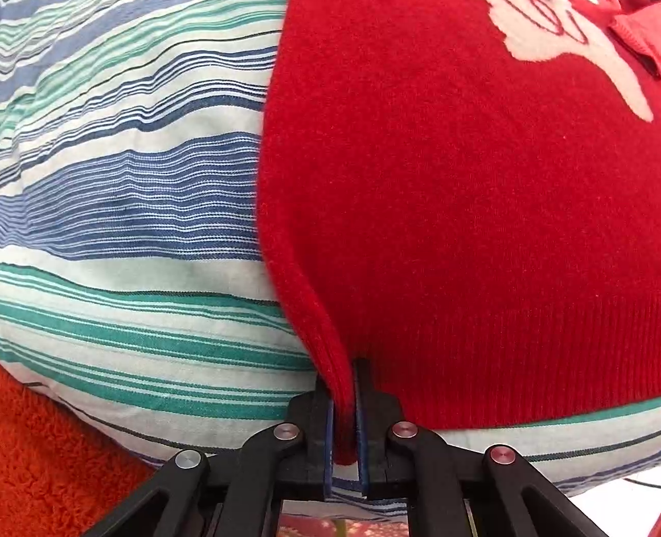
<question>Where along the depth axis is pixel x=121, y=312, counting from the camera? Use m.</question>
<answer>0.101</answer>
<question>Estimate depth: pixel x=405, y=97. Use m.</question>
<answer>0.112</answer>
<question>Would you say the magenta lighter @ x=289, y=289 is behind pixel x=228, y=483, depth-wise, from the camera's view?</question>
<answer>not in view</answer>
